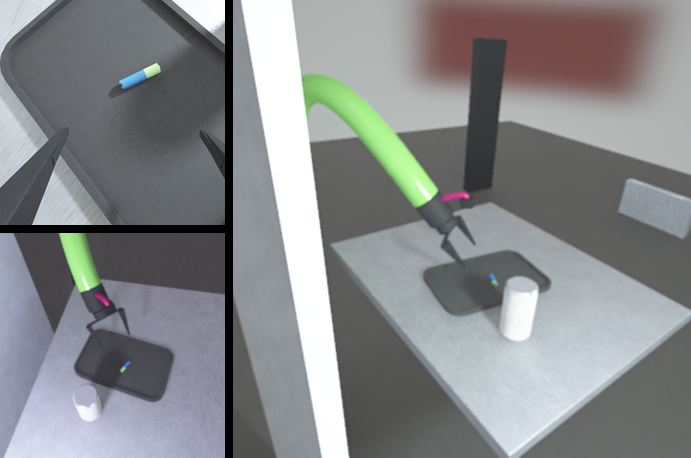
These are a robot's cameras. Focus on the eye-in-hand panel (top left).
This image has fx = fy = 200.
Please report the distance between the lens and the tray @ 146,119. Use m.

~0.202 meters.

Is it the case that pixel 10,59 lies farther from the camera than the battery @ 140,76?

Yes.

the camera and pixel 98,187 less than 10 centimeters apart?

No.

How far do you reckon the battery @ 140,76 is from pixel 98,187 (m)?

~0.120 meters.

